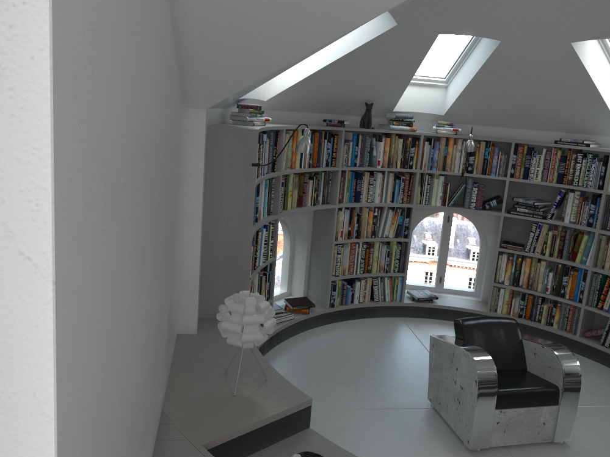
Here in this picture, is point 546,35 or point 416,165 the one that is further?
point 416,165

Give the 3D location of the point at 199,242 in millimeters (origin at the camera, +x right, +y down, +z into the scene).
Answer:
(-676, 90, 3489)

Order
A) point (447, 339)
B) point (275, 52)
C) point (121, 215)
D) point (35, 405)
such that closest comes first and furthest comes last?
point (35, 405) < point (121, 215) < point (275, 52) < point (447, 339)

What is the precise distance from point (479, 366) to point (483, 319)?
672 mm

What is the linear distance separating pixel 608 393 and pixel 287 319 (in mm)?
2905

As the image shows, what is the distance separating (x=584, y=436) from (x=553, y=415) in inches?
17.7

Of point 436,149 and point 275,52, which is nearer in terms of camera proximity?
point 275,52

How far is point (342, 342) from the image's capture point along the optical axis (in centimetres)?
532

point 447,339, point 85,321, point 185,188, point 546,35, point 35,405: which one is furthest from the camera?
point 546,35

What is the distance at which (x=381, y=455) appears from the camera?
3.65 m

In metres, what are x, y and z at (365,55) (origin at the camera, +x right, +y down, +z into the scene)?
(0.51, -1.47, 4.55)

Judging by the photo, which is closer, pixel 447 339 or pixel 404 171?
pixel 447 339

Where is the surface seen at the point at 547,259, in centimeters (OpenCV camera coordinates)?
(249, 32, 557)

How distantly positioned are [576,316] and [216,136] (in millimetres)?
4103

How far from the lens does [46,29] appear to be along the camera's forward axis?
2.40 ft

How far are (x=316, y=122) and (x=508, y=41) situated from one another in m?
1.92

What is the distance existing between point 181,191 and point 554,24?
327 cm

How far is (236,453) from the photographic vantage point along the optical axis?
2658mm

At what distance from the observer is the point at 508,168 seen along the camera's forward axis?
5.60 m

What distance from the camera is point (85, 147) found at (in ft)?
3.11

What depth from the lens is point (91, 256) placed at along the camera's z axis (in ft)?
3.43

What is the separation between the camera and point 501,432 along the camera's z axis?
12.4 feet

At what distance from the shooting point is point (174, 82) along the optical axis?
8.27 ft
